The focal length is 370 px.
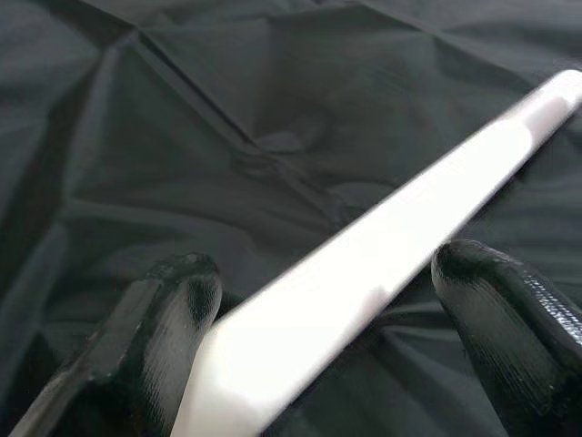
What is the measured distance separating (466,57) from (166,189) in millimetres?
195

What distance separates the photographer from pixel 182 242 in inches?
6.20

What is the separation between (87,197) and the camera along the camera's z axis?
160mm

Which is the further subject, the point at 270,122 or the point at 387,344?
the point at 270,122

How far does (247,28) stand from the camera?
0.748 ft

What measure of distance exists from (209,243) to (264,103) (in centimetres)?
9.0

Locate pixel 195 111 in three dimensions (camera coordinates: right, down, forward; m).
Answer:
(-0.053, -0.057, 0.198)

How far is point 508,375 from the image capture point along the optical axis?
0.231 ft

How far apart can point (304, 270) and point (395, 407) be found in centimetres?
5.6

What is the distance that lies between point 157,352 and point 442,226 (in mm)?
120

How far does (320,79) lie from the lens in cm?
21.6

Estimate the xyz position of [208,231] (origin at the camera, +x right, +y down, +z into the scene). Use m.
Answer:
(-0.038, 0.006, 0.162)

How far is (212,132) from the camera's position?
194mm

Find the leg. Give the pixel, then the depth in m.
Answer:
(382, 264), 0.135 m

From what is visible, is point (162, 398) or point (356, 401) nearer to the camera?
point (162, 398)

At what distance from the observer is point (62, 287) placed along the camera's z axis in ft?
0.456

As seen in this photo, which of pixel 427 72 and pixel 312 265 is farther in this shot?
pixel 427 72

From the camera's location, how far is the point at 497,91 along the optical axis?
0.220 metres
